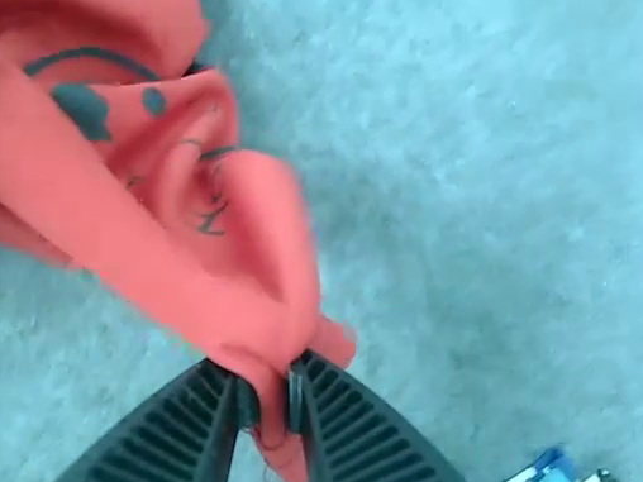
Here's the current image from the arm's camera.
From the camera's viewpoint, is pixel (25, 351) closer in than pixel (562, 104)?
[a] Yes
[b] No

a

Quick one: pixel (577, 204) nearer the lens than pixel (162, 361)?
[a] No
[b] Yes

a

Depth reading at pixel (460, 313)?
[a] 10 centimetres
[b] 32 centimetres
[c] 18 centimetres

b

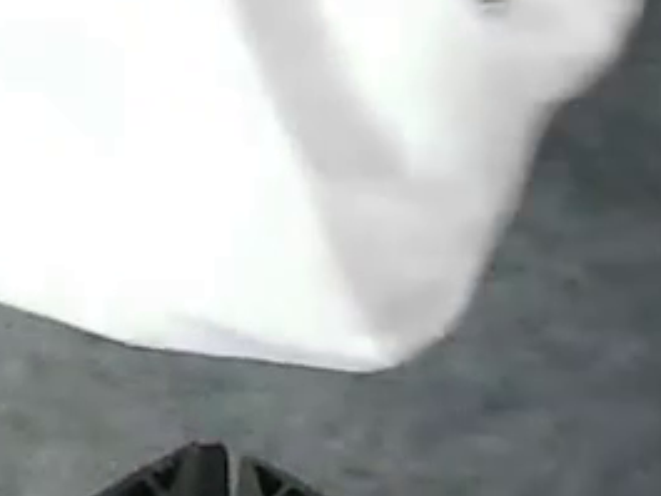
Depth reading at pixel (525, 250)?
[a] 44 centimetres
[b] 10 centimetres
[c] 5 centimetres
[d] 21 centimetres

d

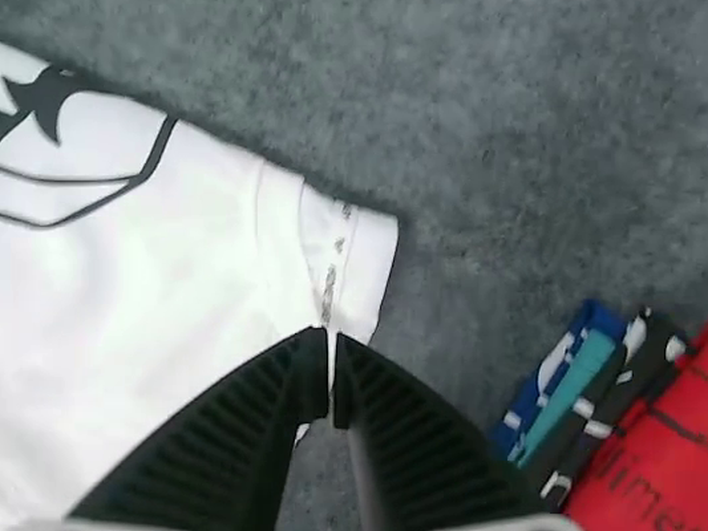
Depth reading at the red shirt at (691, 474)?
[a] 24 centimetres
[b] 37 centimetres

a

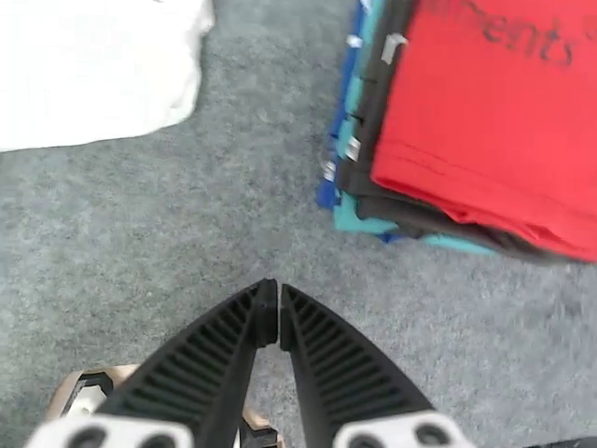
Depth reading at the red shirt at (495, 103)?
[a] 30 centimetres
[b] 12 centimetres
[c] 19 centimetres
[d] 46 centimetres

c

